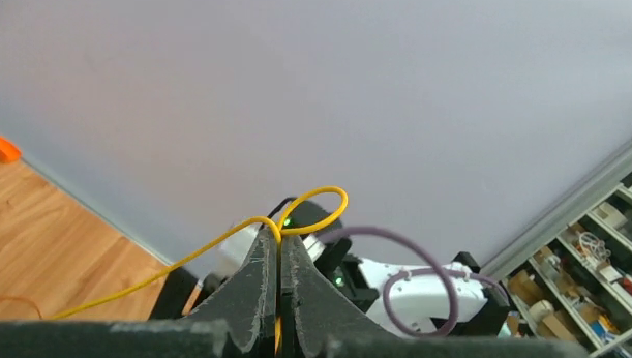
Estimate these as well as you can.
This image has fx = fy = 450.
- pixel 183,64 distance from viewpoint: 77.3 cm
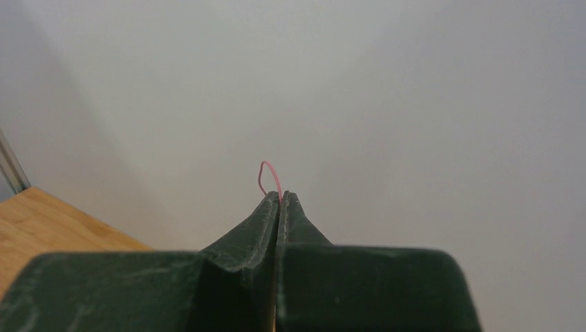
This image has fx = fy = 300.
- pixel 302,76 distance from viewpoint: 31.0 cm
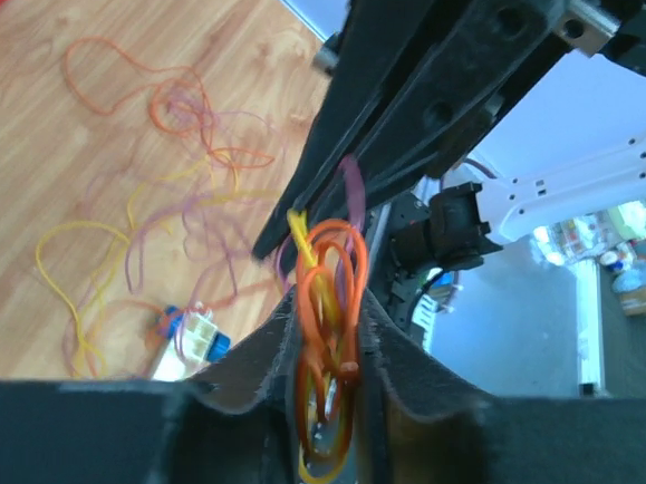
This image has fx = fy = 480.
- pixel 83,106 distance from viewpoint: 43.6 cm
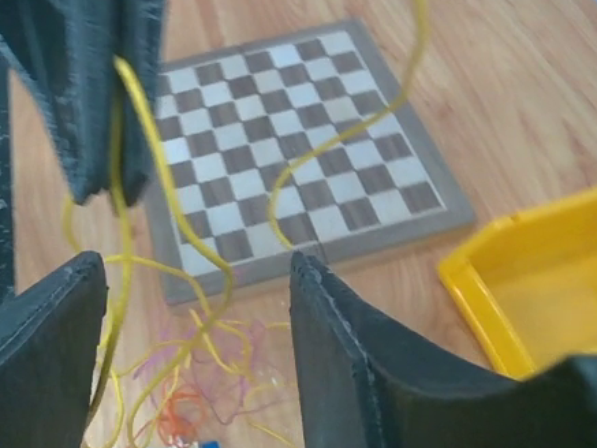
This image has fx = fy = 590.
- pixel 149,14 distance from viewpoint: 10.9 cm
